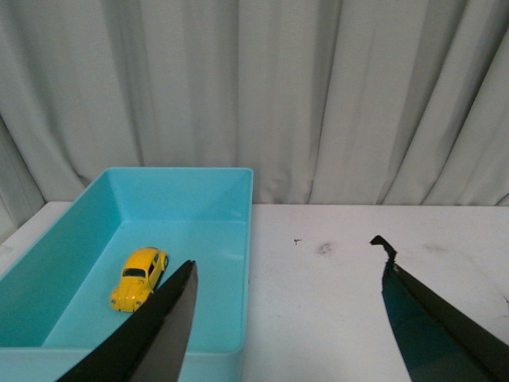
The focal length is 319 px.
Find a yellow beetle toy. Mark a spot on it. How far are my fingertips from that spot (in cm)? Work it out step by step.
Where the fingertips would meet: at (282, 262), depth ≈ 10.2 cm
Yellow beetle toy: at (138, 278), depth ≈ 38.5 cm
Ahead = object depth - fingertip depth = 38.5 - 10.2 = 28.3 cm
Right of the fingertips ≈ -15.0 cm
Down from the fingertips ≈ 7.9 cm
Distance = √(ahead² + right² + down²) = √(28.3² + (-15.0)² + 7.9²) = 33.0 cm
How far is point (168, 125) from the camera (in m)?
0.507
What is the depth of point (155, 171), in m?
0.510
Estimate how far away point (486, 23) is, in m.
0.420
